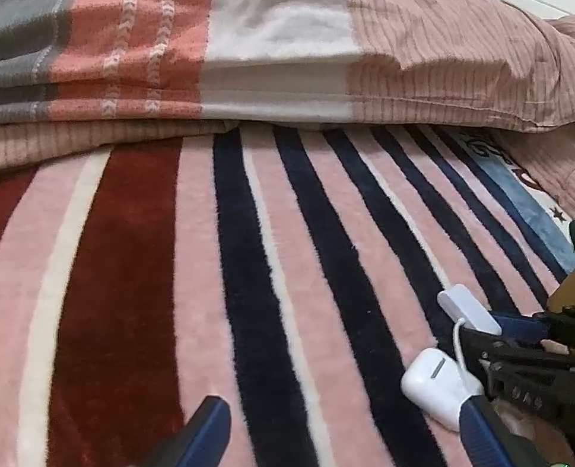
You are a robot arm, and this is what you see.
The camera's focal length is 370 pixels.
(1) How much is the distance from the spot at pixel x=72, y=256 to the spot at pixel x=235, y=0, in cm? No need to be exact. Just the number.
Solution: 31
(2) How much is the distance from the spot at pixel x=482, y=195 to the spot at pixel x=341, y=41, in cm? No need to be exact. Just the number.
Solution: 26
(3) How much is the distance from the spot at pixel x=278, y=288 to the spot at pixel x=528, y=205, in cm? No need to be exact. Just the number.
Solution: 40
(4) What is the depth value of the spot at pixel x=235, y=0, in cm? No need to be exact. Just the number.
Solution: 34
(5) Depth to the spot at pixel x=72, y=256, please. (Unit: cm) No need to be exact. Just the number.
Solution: 23
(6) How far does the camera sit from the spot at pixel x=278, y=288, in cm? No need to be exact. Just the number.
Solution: 24
